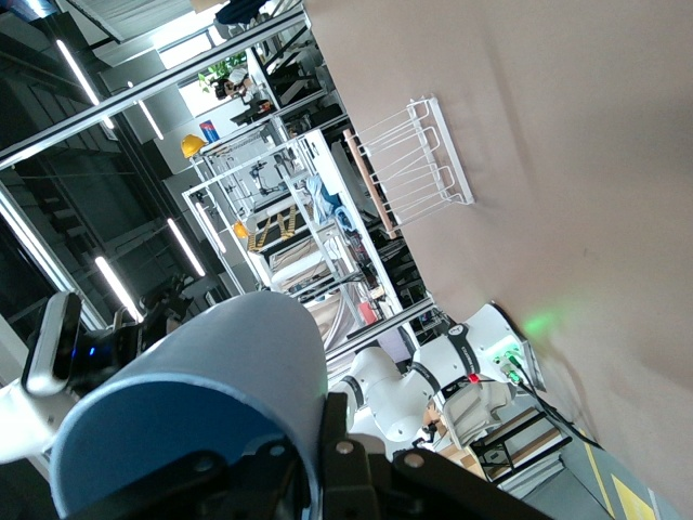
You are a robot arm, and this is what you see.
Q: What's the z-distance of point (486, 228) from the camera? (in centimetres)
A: 87.0
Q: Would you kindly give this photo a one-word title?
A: Robotics
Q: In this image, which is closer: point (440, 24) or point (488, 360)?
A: point (440, 24)
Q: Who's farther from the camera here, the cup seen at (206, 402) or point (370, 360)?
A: point (370, 360)
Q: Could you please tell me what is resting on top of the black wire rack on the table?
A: The wire rack is white, not black.
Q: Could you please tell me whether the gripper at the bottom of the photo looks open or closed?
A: Closed on the object's wall
